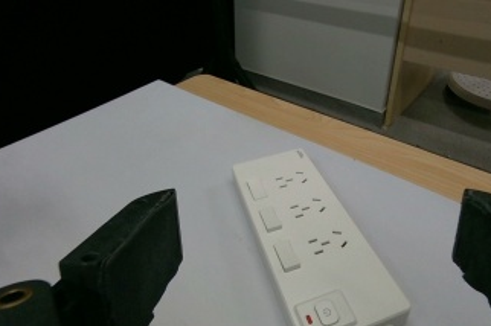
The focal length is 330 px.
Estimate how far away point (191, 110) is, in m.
0.513
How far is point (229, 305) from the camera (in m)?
0.270
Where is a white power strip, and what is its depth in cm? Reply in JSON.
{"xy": [343, 299], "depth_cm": 24.3}
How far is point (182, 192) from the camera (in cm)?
37.4
